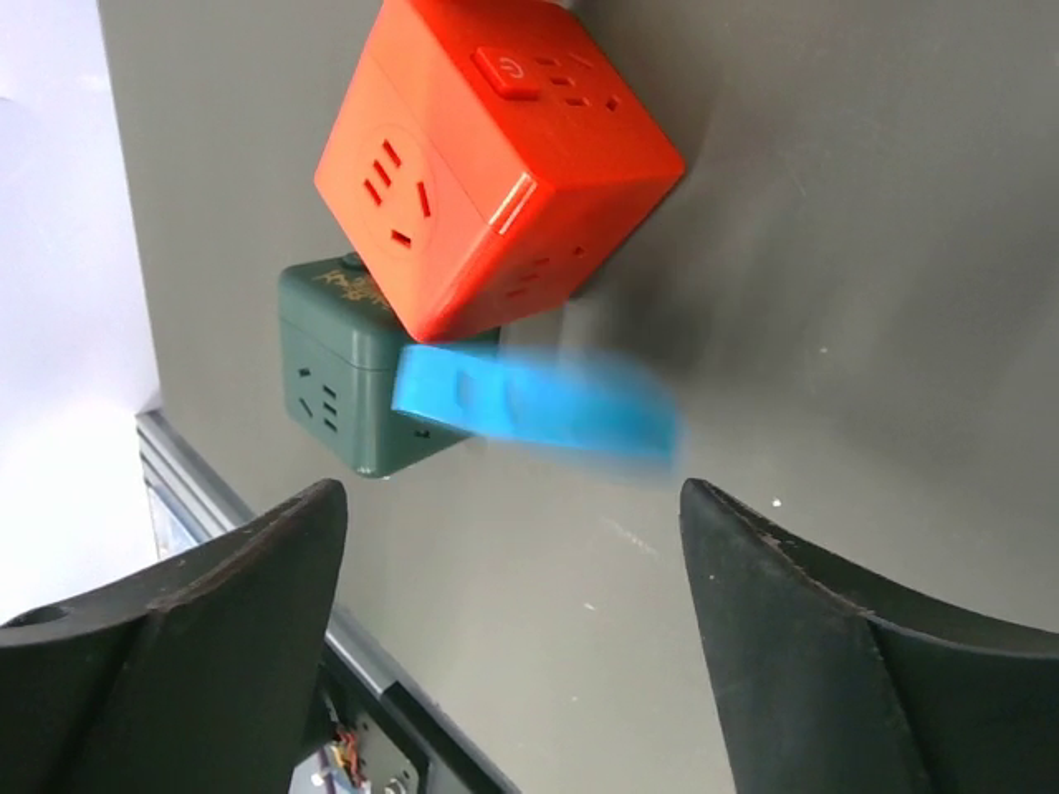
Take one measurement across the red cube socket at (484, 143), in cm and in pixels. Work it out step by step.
Real span ≈ 7.9 cm
Opposite edges: (353, 244), (601, 54)
Apparent span = sqrt((601 - 353)^2 + (244 - 54)^2) = 312 px
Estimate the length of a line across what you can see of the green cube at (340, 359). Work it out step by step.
Real span ≈ 7.4 cm
Opposite edges: (291, 266), (399, 469)
Apparent span = sqrt((399 - 291)^2 + (469 - 266)^2) = 230 px
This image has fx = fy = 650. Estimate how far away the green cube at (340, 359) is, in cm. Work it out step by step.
Distance from the camera = focal length * real span / apparent span = 650 * 7.4 / 230 = 20.9 cm
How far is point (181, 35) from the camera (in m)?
0.321
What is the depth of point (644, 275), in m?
0.183
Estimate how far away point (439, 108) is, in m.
0.134
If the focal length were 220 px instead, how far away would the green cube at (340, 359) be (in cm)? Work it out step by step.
Distance from the camera = focal length * real span / apparent span = 220 * 7.4 / 230 = 7.1 cm
